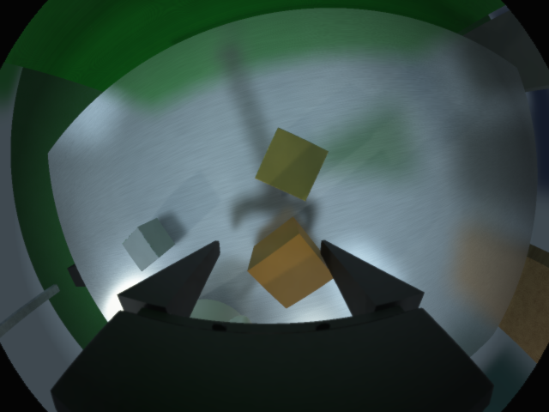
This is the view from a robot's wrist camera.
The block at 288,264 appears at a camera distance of 12.9 cm.
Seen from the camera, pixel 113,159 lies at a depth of 15.8 cm.
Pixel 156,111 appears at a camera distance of 15.0 cm.
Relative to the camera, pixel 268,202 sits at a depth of 16.7 cm.
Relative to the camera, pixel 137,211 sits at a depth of 17.0 cm.
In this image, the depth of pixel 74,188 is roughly 16.4 cm.
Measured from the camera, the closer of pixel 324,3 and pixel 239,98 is pixel 239,98.
